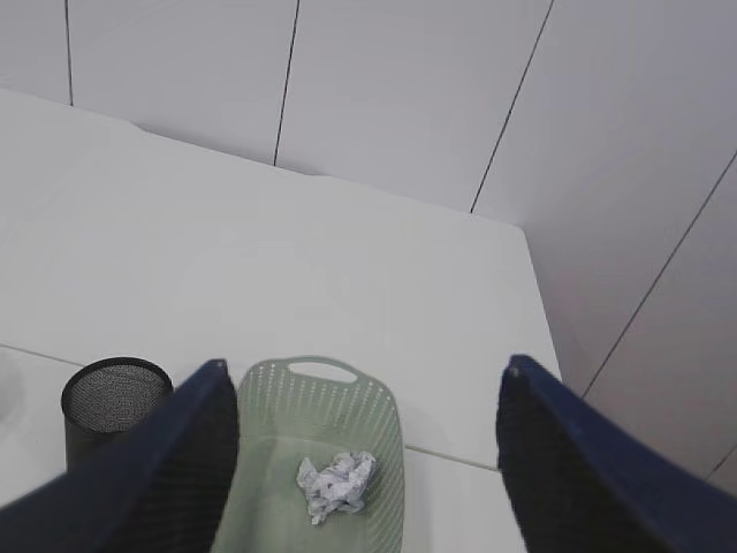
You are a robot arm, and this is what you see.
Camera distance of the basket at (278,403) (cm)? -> Around 56.4 cm.
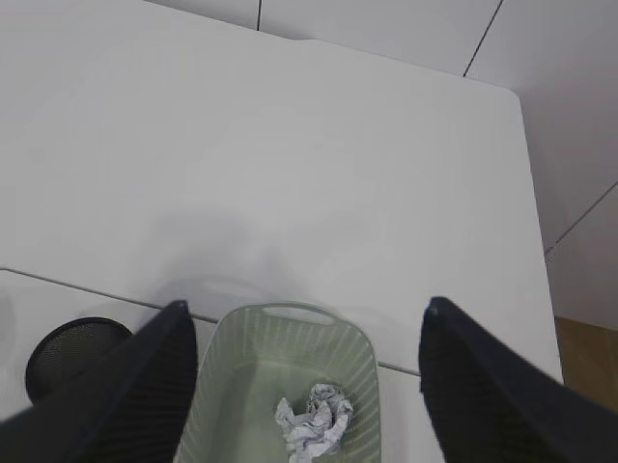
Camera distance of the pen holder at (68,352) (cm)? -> Around 39.9 cm.
